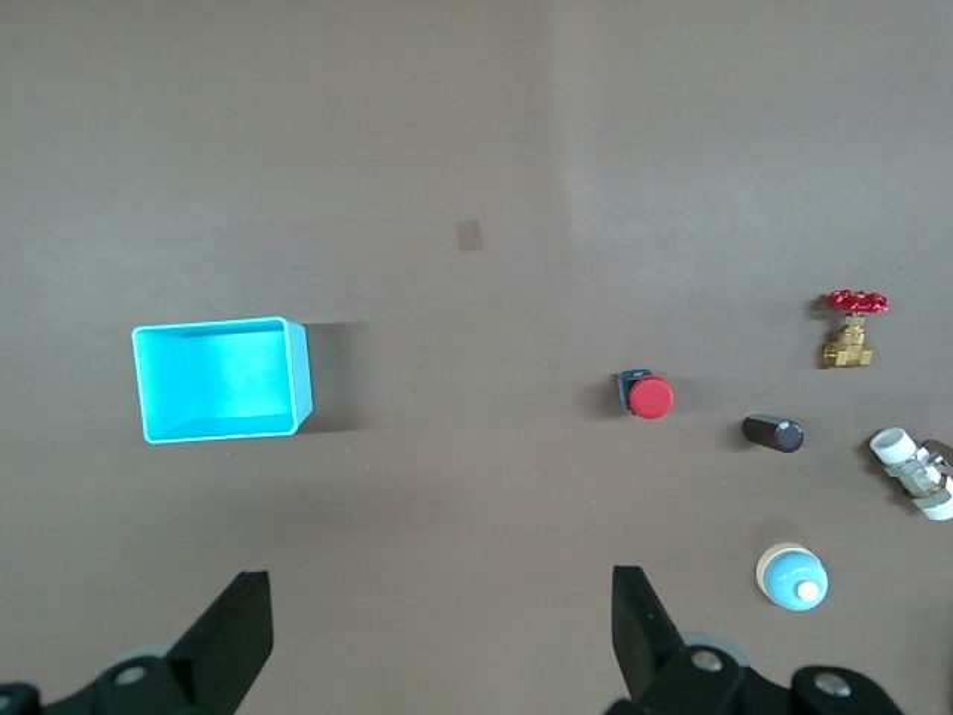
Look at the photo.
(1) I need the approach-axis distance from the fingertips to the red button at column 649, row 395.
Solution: That'd be 34.7 cm.
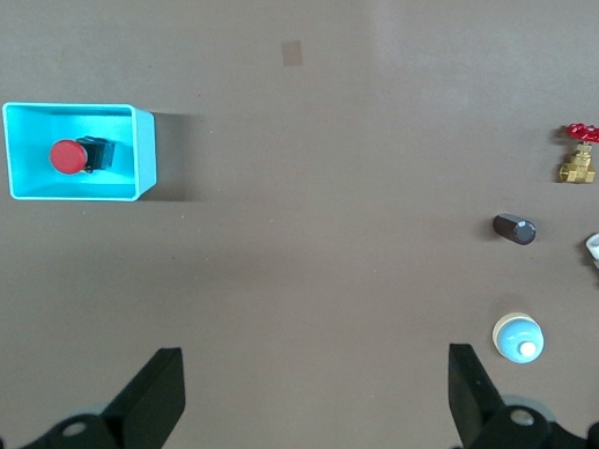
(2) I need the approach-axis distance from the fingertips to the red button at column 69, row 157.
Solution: That'd be 33.2 cm.
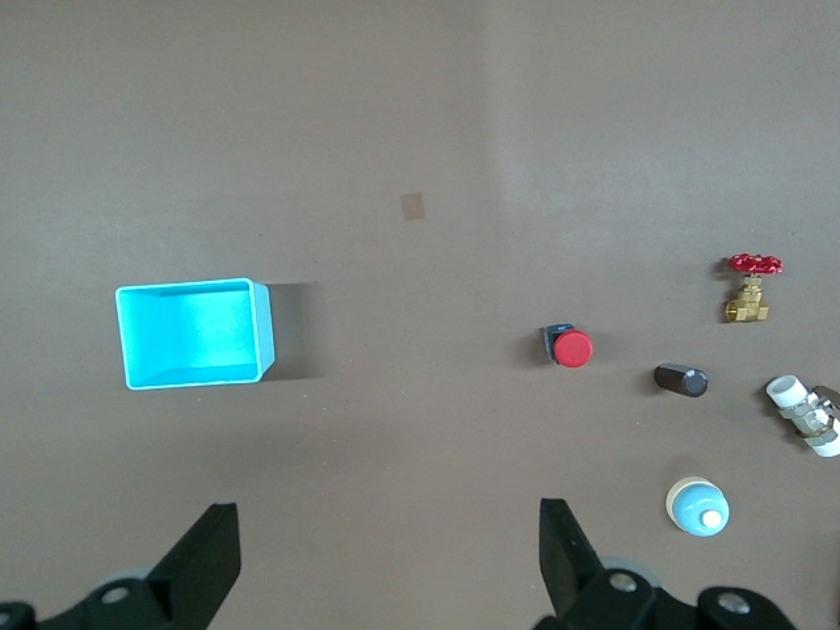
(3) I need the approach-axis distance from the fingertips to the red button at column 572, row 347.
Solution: That'd be 34.7 cm.
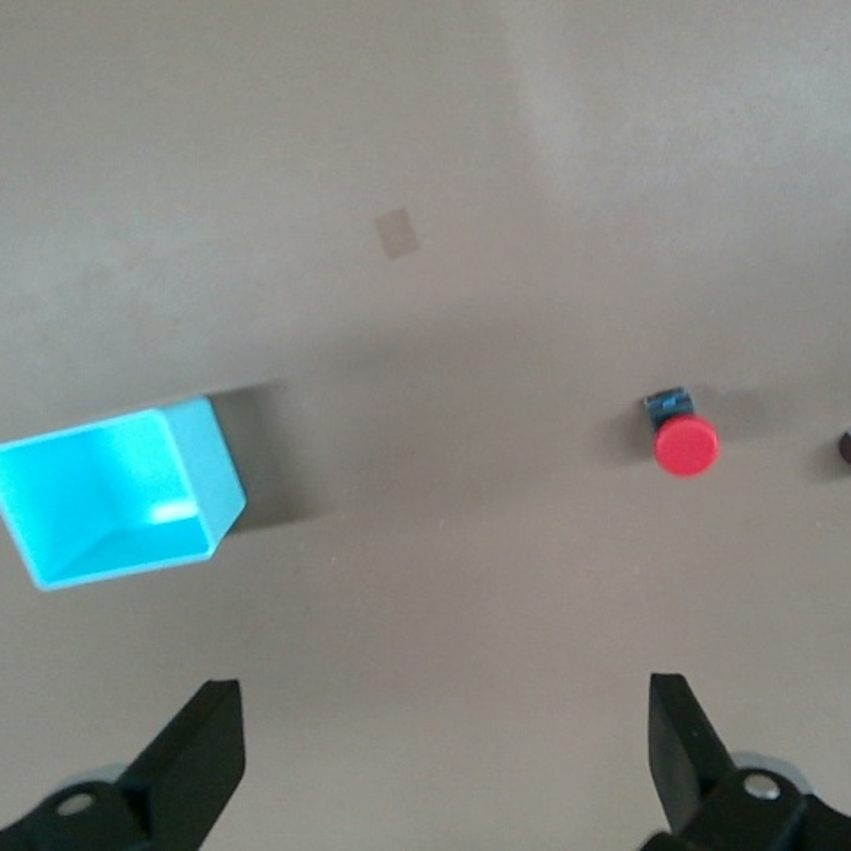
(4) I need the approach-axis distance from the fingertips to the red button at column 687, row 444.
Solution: That'd be 25.1 cm.
